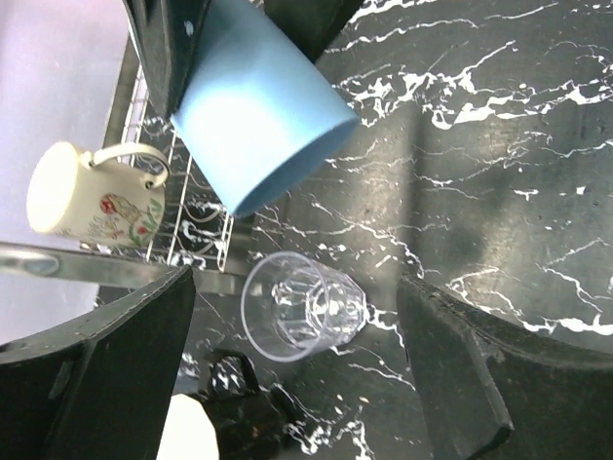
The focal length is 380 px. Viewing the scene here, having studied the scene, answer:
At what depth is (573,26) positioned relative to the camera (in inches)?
11.98

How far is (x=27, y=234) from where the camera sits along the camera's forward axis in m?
0.534

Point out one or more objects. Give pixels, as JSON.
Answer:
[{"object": "clear glass", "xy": [303, 307]}]

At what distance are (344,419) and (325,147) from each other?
26.2 cm

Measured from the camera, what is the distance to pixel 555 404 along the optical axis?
5.7 centimetres

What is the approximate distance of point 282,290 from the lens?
0.353 metres

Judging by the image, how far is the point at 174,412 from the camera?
11.85 inches

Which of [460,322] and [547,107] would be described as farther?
[547,107]

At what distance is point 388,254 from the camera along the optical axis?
0.350 m

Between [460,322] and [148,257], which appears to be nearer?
[460,322]

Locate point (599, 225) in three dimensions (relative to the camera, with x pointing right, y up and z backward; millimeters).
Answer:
(206, 3, -271)

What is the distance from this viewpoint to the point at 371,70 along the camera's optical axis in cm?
39.7

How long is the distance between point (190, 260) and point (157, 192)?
9.7 centimetres

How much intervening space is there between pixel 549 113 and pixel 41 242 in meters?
0.641

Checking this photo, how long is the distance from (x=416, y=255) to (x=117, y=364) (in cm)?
28.5

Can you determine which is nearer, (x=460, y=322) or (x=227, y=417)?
(x=460, y=322)

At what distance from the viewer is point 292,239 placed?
411mm

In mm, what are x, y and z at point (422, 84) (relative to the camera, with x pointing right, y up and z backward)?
(110, 138, -364)
